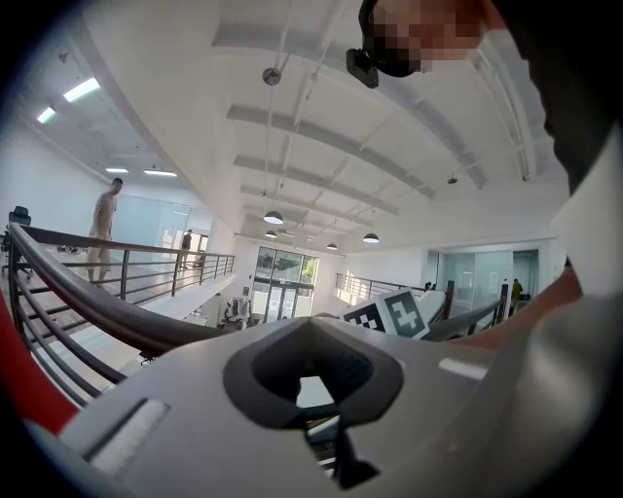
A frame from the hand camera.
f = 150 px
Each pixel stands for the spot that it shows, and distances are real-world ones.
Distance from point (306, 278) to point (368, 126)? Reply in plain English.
roughly 6.31 m
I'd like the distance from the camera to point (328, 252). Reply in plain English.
7.21 m or so.
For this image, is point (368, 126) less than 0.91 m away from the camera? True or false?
false
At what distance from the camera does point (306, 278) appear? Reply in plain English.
I'd estimate 7.11 m.
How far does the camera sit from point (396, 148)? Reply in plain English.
It's 2.41 m away.
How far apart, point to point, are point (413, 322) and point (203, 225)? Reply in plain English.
I get 5.52 m.
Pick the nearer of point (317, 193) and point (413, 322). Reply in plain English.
I'd say point (413, 322).
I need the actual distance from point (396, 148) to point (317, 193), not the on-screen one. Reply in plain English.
Roughly 2.72 m.
